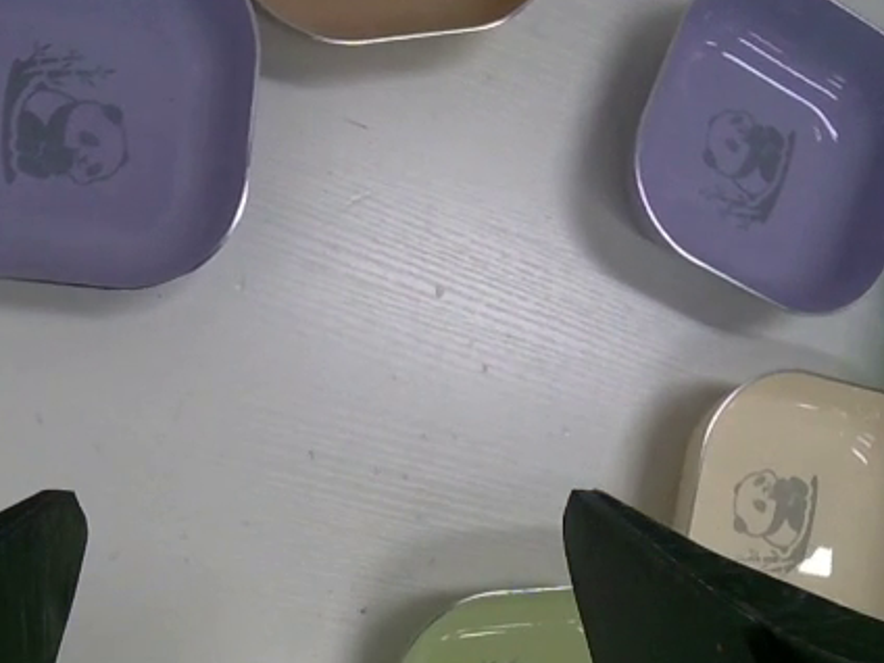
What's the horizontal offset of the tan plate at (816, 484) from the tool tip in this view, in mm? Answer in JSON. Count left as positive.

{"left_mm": -242}

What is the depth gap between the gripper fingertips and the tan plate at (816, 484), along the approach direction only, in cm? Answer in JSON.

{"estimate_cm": 15.0}

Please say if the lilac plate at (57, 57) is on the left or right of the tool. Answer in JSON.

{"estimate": "left"}

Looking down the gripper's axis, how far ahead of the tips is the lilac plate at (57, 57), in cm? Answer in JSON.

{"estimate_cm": 23.9}

